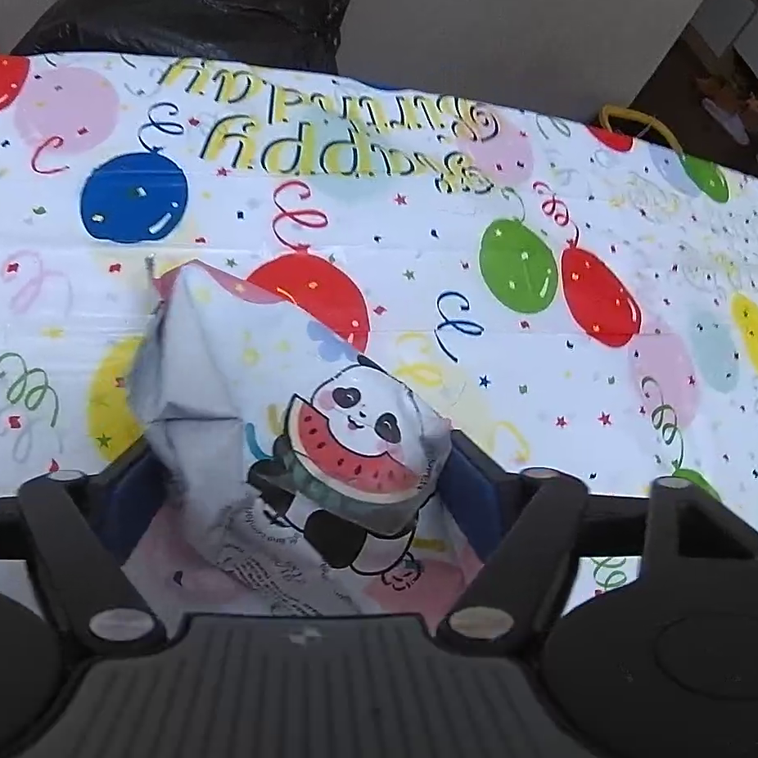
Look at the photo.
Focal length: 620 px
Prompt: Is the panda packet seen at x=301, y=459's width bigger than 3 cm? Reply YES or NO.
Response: YES.

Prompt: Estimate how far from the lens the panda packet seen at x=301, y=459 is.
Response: It's roughly 5.1 in from the lens.

